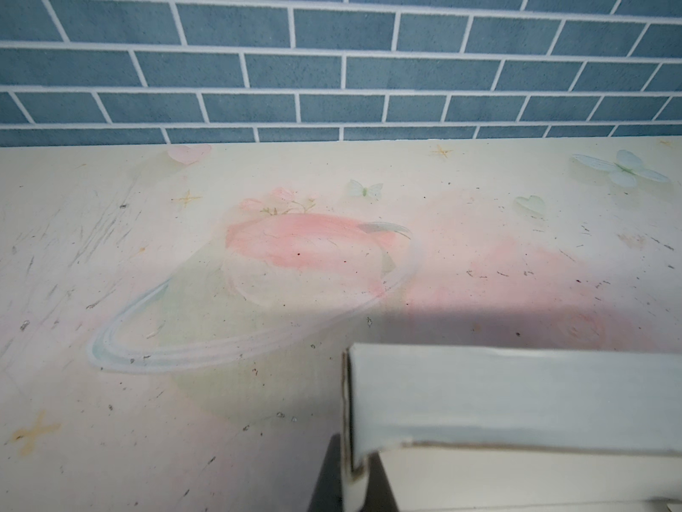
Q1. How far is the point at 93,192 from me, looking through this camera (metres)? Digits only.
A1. 0.329

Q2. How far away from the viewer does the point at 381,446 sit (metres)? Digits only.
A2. 0.080

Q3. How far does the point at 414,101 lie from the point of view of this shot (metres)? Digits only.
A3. 0.435

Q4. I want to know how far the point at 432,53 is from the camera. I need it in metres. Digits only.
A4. 0.397

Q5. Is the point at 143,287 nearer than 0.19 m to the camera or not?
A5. no

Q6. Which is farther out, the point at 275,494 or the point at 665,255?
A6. point at 665,255

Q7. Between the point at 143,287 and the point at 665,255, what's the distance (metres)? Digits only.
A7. 0.504

